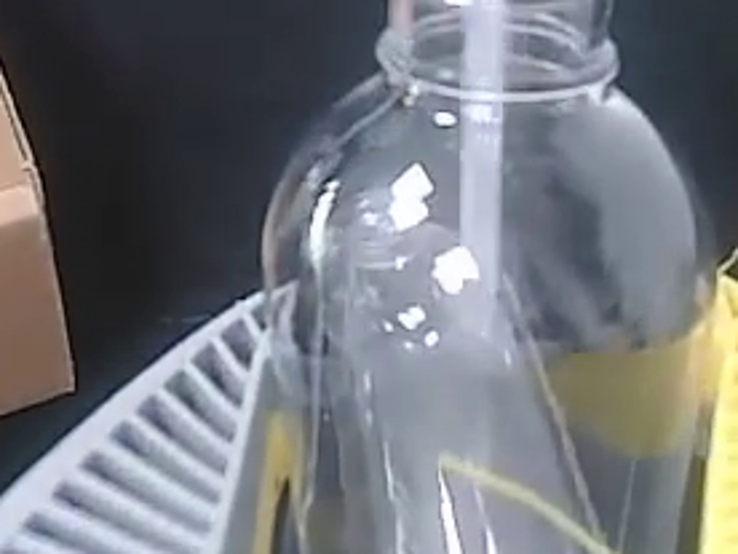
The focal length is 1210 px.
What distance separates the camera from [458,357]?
0.107m

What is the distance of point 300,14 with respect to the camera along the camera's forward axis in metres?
0.363

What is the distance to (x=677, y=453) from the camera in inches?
4.34

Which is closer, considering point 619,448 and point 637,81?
point 619,448

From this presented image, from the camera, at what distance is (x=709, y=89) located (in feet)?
1.118

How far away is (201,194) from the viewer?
1.018 feet

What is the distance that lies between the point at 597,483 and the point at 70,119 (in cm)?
24.8

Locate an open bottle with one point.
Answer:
[501,12]

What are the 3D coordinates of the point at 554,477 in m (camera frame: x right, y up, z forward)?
(0.016, -0.018, 0.108)

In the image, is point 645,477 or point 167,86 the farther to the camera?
point 167,86

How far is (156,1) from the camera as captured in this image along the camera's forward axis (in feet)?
1.202

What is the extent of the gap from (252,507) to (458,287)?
2.5 centimetres

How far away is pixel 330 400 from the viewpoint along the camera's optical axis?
11.2 cm

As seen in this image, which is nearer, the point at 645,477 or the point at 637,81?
the point at 645,477

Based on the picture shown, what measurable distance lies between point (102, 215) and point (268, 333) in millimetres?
196

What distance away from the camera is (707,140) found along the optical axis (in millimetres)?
325

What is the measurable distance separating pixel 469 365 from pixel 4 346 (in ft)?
0.551

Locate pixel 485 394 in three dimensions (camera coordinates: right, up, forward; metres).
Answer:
(0.010, -0.010, 0.107)
